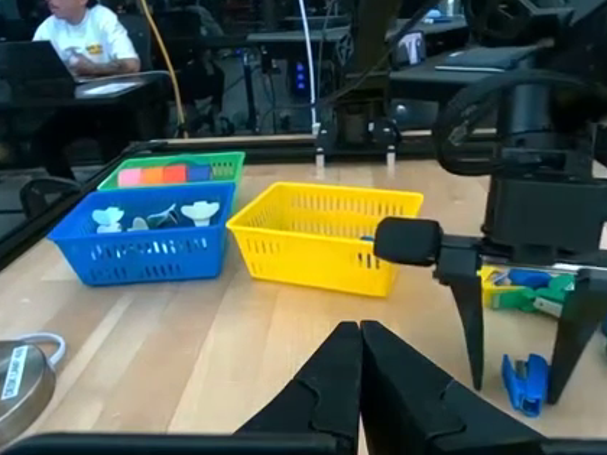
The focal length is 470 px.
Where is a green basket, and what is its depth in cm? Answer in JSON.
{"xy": [226, 162], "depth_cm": 58.7}
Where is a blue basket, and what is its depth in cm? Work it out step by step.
Pixel: (174, 253)
Opposite edges: (54, 241), (224, 229)
Size in pixels = sqrt((224 - 54)**2 + (241 - 229)**2) = 170 px
True size ~ 14.4 cm
Distance = focal length * true size / size in pixels = 470 * 14.4 / 170 = 39.8 cm
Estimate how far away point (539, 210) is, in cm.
23.0
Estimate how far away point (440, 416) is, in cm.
6.3
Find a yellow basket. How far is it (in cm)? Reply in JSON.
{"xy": [286, 253], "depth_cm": 38.5}
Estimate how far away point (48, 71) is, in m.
2.071
